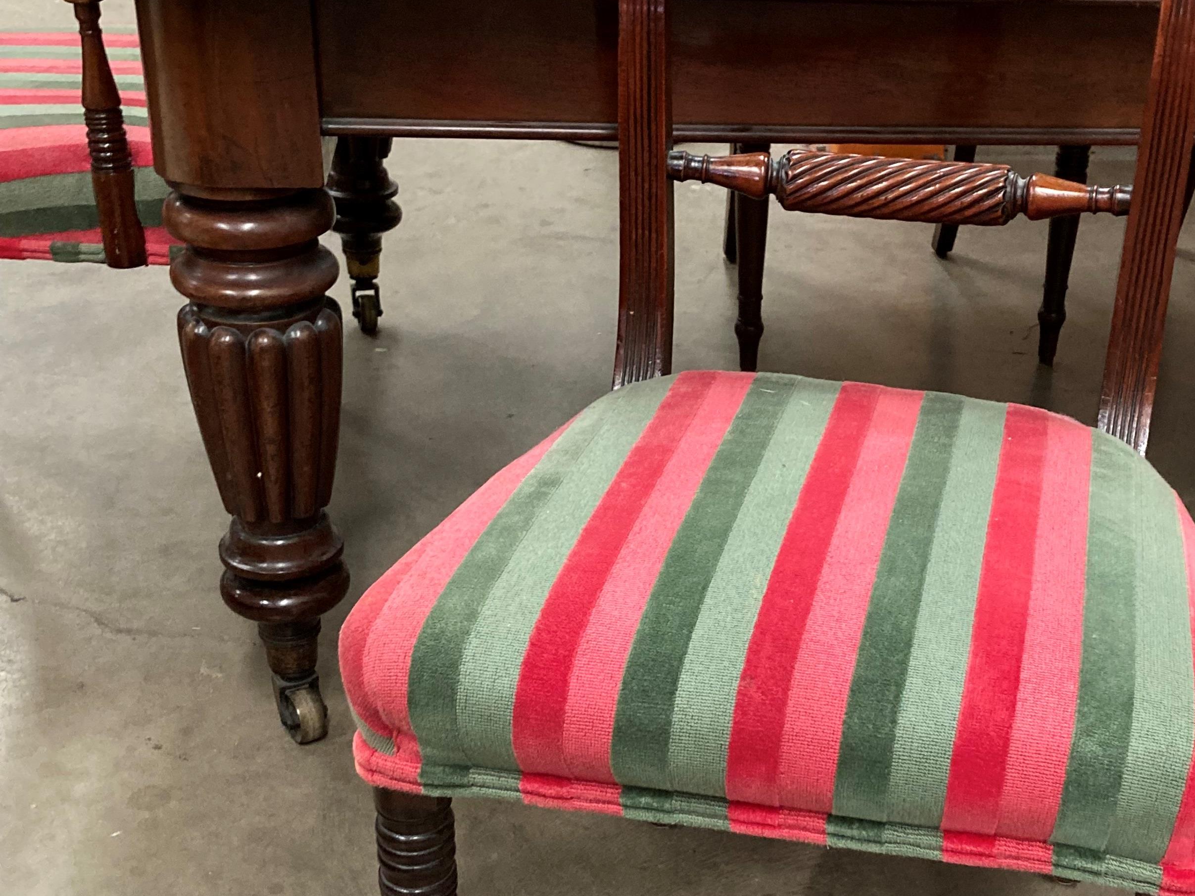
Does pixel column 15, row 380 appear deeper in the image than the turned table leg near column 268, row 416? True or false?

true

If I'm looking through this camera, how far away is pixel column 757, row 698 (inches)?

61.5

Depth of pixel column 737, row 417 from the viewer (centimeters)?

182.6

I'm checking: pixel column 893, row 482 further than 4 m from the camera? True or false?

false

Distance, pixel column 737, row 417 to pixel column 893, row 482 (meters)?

0.152

